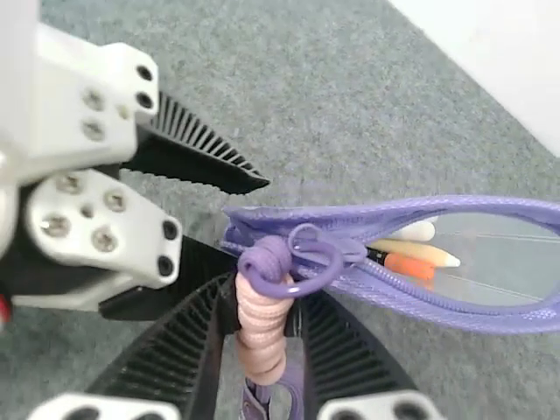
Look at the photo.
### depth of the surface at column 284, row 12
around 0.407 m

### Is the surface at column 293, row 136 located more distant from the camera compared to the surface at column 507, row 115? Write 1 for yes and 0 for no.
0

### is the surface at column 410, row 135 closer than 0.7 m to the camera
Write 1 for yes and 0 for no.
1

